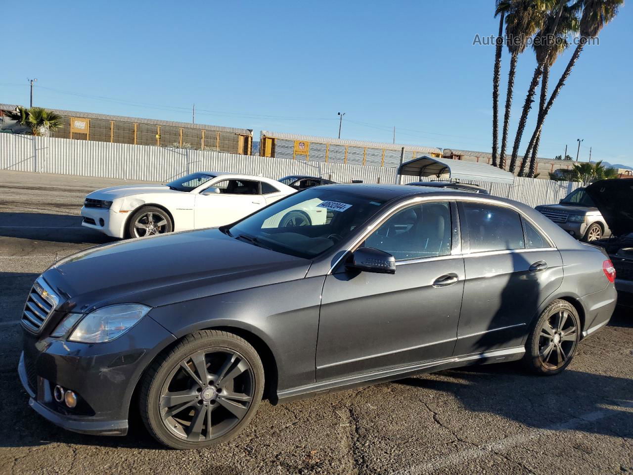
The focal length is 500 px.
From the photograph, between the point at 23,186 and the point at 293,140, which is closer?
the point at 23,186

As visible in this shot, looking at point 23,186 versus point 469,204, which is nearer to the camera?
point 469,204

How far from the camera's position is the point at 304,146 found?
34594 millimetres

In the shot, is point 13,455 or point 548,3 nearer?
point 13,455

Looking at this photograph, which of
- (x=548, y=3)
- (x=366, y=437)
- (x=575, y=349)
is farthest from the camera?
(x=548, y=3)

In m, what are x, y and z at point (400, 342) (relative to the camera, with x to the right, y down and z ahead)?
(0.59, 0.75, 3.58)

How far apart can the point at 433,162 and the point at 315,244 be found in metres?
14.2

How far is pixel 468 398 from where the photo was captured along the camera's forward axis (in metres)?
3.98

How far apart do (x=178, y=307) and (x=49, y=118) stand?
104ft

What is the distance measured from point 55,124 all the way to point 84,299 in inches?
1249

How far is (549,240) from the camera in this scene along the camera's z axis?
15.0 feet

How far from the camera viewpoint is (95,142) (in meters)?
28.5

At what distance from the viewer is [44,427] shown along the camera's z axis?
3068 mm

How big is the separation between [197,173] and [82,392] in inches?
328

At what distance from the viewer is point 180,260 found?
3336 mm

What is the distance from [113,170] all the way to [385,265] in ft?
94.3

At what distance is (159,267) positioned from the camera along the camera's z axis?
10.4 feet

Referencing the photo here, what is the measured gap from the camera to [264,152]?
114 ft

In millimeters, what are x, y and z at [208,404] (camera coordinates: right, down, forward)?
(-632, 981, 2967)

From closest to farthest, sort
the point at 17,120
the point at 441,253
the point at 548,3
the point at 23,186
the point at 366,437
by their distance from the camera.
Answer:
the point at 366,437, the point at 441,253, the point at 23,186, the point at 548,3, the point at 17,120

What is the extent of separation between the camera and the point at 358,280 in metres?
3.37

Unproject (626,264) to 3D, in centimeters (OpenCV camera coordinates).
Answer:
(395, 35, 642)

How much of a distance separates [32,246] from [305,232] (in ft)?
21.0
